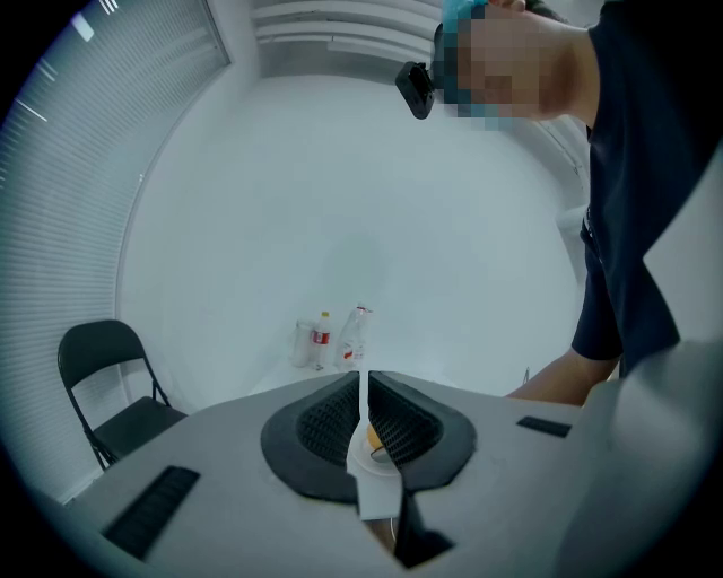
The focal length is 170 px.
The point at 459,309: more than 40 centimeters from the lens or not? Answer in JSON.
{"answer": true}
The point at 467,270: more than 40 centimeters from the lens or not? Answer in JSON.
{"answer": true}
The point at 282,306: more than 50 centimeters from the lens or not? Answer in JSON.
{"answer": true}
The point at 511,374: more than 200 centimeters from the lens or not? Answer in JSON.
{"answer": false}
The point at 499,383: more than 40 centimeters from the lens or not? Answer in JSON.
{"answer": true}
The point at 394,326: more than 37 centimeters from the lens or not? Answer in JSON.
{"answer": true}
